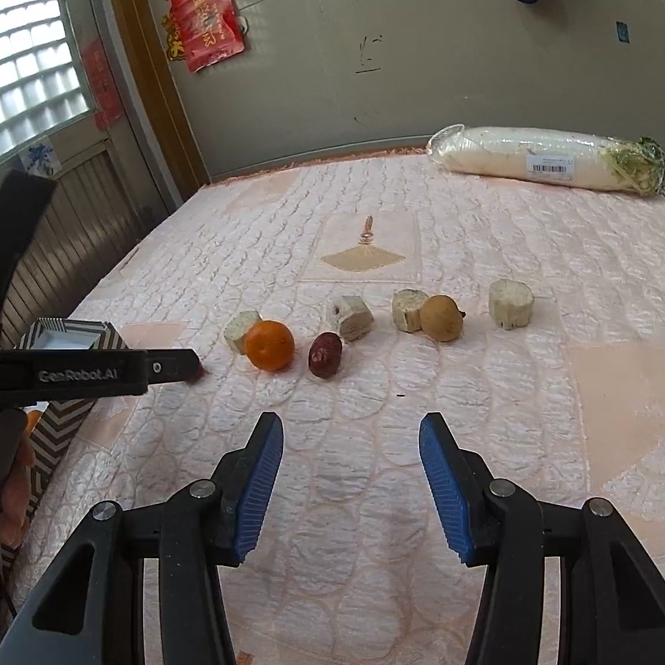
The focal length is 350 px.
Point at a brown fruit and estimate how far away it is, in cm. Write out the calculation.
Position in the image: (325, 352)
Opposite edges: (325, 332), (325, 378)
Size in pixels = 378 - 332 = 46 px
Physical size ~ 2.8 cm
Depth = focal length * physical size / size in pixels = 350 * 2.8 / 46 = 21.3 cm
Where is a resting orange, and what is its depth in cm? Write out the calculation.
Position in the image: (269, 344)
Opposite edges: (269, 320), (269, 371)
Size in pixels = 371 - 320 = 51 px
Physical size ~ 3.1 cm
Depth = focal length * physical size / size in pixels = 350 * 3.1 / 51 = 21.3 cm
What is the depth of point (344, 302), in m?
0.214
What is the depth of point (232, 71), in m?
0.577
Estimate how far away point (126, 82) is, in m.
0.502
